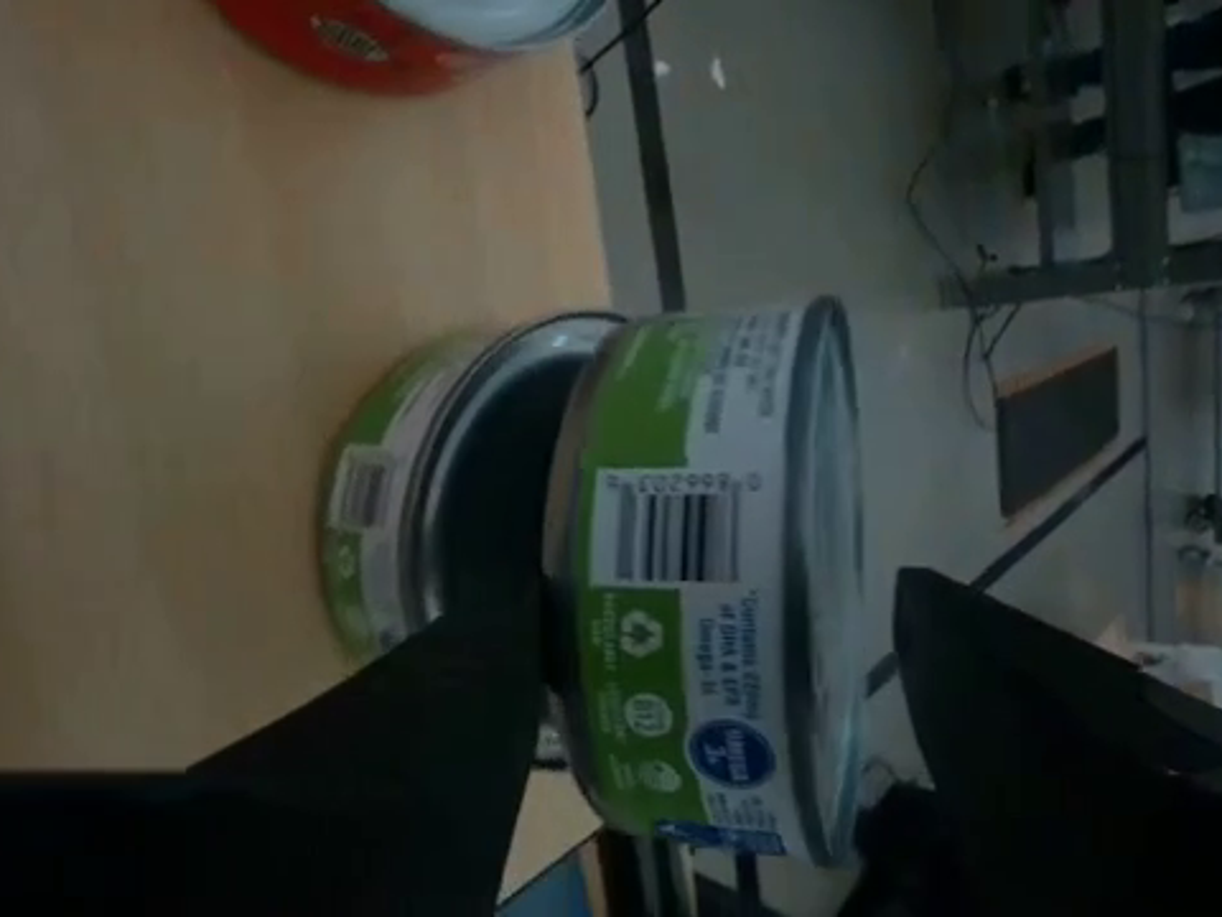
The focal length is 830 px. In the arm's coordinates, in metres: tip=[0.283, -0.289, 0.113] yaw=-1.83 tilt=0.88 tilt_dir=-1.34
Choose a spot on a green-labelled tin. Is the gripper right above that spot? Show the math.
Green-labelled tin: at (698, 574)
Spot straight below the gripper: (722, 602)
Offset right in the picture ≈ -0.012 m
Offset up in the picture ≈ 0.005 m
Picture right, in the arm's axes = (cos(yaw), sin(yaw)) = (cos(-1.83), sin(-1.83)) = (-0.256, -0.967)
Picture up, in the arm's axes = (-sin(yaw), cos(yaw)) = (0.967, -0.256)
Move = offset right * picture right + offset up * picture up = -0.012 * (-0.256, -0.967) + 0.005 * (0.967, -0.256) = (0.008, 0.010) m
Goal = tip + move = (0.283, -0.289) + (0.008, 0.010) = (0.291, -0.279) m
Length of the move = sqrt(0.008^2 + 0.010^2) = 0.013 m
Lined up (within 0.02 m)? 0.013 < 0.02, so yes
